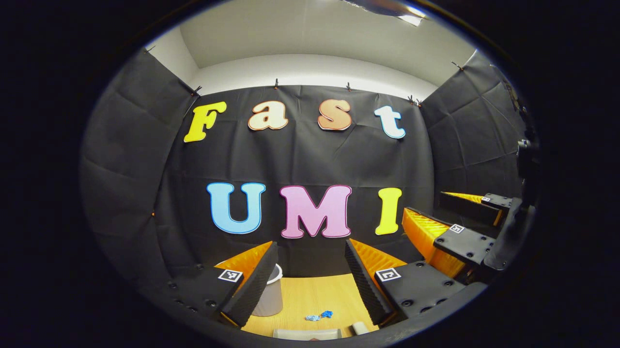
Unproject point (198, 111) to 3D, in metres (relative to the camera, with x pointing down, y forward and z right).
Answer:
(-0.363, 0.546, -0.553)

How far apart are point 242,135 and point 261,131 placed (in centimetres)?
7.9

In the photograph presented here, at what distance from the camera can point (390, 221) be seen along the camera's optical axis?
1.840ft

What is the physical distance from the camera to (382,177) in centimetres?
57.3

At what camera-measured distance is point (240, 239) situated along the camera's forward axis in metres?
0.52

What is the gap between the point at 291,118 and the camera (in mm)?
569

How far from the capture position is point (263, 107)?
0.57 m

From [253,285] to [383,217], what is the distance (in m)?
0.61

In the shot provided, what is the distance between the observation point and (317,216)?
54.0 cm

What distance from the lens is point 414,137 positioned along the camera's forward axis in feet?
1.99

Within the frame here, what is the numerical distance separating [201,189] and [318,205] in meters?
0.49

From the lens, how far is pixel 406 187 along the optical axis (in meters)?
0.58

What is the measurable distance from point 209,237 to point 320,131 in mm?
689

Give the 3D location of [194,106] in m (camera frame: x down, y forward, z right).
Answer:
(-0.413, 0.550, -0.599)

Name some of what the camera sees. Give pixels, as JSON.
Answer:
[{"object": "wooden desktop", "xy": [314, 295]}, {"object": "grey garbage bin", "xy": [271, 296]}]
